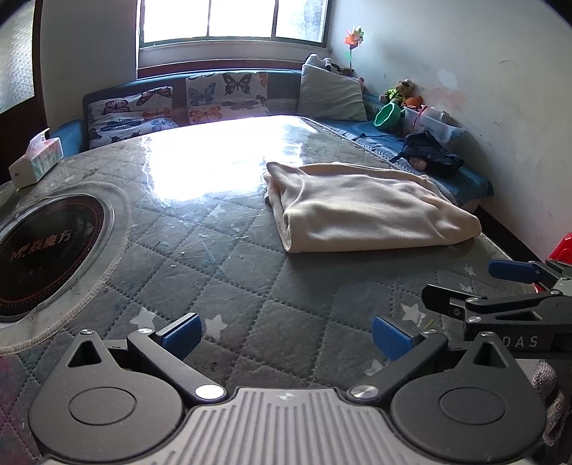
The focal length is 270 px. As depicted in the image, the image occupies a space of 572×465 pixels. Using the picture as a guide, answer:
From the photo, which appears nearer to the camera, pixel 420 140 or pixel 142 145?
pixel 142 145

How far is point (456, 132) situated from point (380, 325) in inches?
75.28

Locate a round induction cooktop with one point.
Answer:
[46,250]

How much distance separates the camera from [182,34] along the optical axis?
1768 millimetres

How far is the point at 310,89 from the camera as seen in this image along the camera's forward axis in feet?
6.068

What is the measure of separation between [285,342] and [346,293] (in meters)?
0.072

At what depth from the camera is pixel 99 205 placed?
0.978 ft

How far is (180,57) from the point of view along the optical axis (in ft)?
5.946

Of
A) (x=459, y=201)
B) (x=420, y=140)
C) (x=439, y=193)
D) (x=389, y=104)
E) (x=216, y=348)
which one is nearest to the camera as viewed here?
(x=216, y=348)

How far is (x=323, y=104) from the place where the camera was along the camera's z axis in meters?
1.904

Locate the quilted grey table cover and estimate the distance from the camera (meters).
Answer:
(250,279), 0.226 meters

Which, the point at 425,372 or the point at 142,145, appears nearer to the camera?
the point at 425,372

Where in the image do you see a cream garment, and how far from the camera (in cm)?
[368,207], 28.8 cm

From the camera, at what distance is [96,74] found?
117.0cm

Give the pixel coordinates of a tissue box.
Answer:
(34, 161)

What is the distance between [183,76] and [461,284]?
1.968 meters

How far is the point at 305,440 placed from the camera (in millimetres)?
44

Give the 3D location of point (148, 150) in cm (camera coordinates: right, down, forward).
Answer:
(-26.6, -19.4, 43.5)

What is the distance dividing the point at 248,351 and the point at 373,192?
24.0 centimetres

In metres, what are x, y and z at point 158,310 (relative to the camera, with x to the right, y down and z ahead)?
(-0.102, 0.047, 0.191)

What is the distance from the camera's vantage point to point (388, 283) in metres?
0.234
